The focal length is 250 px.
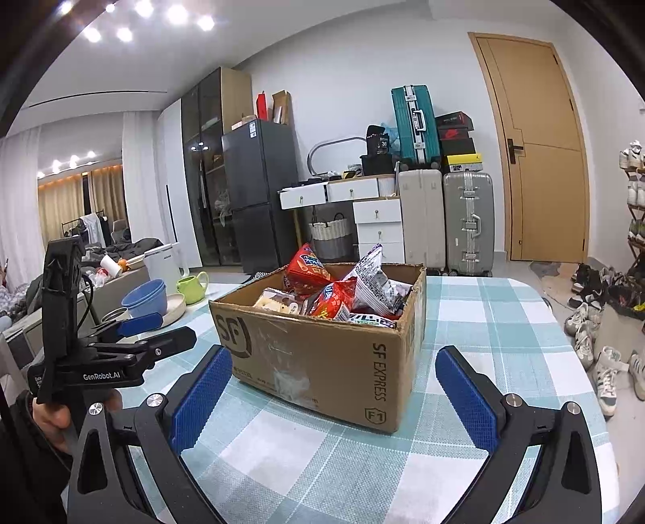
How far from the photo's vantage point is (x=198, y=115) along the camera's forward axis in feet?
7.229

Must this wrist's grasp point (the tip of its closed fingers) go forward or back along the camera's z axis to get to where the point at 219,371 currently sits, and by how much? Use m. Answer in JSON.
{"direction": "back", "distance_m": 0.040}

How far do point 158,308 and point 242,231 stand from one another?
5.991 feet

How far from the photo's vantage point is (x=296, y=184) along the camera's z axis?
2073mm

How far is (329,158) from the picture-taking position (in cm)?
216.6

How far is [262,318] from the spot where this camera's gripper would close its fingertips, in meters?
0.096

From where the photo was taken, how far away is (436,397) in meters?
0.217

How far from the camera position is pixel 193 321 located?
1.641 feet

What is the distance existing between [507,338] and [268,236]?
2.167 m

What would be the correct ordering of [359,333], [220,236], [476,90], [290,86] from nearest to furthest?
[359,333] < [476,90] < [290,86] < [220,236]

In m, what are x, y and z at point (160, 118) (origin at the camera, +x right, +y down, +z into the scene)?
(-2.623, -2.428, 2.446)

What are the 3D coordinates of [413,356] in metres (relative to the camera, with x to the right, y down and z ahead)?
(0.071, 0.069, 0.207)

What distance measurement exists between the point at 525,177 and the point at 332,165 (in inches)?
70.97

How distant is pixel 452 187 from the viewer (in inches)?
57.78

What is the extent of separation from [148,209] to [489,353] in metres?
3.980

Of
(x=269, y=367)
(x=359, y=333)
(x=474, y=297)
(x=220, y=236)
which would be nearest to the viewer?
(x=359, y=333)

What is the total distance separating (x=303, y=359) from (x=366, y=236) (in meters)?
1.821

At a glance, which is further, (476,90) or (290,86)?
(290,86)

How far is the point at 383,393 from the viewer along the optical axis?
0.168 metres

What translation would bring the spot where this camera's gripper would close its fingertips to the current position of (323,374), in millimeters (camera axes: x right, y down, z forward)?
(-10, 41, 62)

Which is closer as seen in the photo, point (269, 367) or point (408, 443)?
point (408, 443)

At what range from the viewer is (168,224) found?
295.9 centimetres

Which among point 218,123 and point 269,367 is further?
point 218,123

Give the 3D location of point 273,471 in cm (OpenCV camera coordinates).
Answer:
(-5.2, 16.4, 15.9)

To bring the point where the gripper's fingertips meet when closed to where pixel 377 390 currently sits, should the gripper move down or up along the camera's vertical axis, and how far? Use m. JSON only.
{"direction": "down", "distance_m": 0.047}

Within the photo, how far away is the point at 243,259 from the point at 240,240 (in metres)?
0.201

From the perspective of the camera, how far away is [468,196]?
4.709 ft
